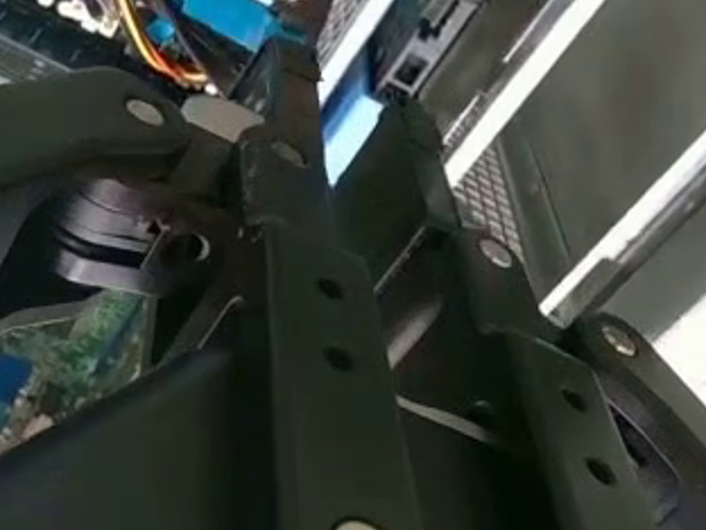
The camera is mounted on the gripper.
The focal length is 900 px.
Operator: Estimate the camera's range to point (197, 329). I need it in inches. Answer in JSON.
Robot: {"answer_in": 4.2}
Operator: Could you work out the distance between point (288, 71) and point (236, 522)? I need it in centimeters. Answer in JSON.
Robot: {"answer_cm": 8.6}
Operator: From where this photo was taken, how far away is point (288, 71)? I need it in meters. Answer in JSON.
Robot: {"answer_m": 0.143}
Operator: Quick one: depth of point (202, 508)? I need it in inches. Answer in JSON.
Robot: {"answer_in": 2.9}
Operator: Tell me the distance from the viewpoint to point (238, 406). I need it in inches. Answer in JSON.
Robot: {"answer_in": 3.3}
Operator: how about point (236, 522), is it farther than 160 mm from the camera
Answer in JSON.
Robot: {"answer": false}
